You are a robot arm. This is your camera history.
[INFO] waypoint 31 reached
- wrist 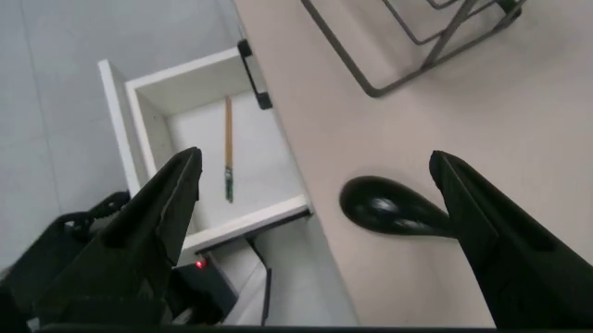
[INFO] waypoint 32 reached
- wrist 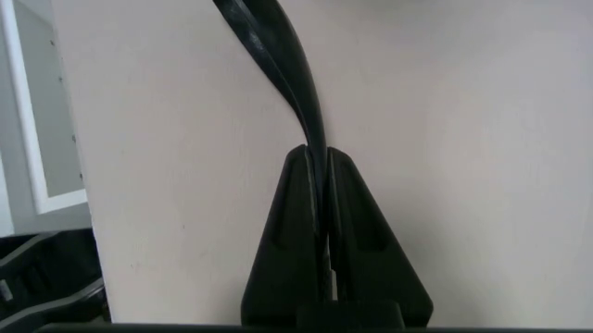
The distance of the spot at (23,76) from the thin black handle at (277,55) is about 48 centimeters.
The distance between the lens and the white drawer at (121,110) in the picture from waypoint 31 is 52 centimeters.
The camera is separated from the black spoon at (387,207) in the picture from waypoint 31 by 21 centimeters.
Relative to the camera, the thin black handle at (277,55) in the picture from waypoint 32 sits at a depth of 12 centimeters.
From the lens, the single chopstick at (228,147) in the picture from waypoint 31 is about 68 centimeters away.
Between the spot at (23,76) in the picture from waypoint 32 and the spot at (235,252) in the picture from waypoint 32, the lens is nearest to the spot at (235,252) in the picture from waypoint 32.
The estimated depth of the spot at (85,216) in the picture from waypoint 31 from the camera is 79 centimeters.
